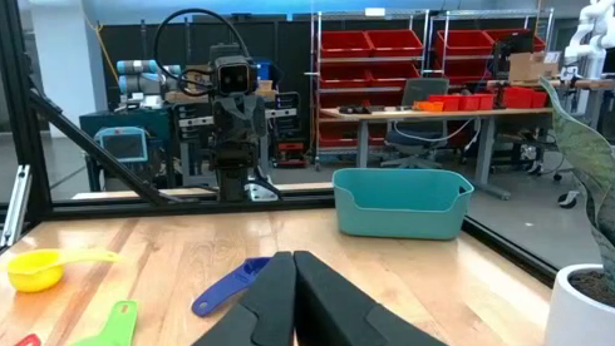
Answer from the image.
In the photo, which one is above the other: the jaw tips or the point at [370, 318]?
The jaw tips.
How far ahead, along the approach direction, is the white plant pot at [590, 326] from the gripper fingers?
16.0 cm.
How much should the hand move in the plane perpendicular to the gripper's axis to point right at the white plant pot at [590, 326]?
Right 25.1 cm / down 14.7 cm.
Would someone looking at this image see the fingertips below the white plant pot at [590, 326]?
No.
